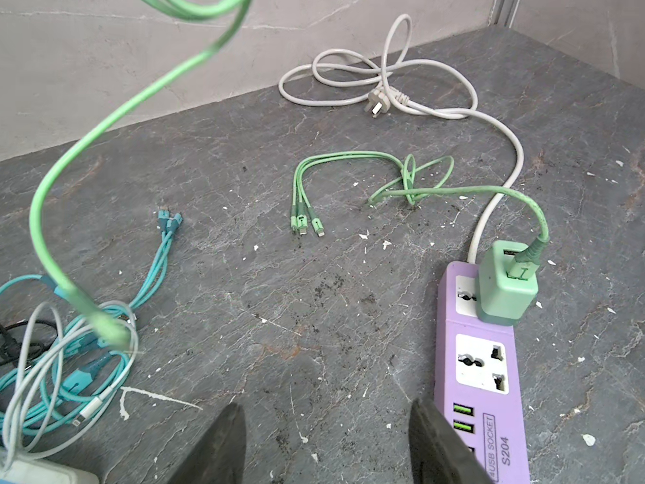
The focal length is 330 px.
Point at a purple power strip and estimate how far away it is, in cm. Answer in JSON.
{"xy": [478, 400], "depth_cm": 21.4}
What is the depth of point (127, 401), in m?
0.25
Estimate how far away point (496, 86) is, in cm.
51.6
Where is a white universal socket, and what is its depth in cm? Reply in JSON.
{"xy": [484, 351], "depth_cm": 23.3}
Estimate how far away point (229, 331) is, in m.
0.28
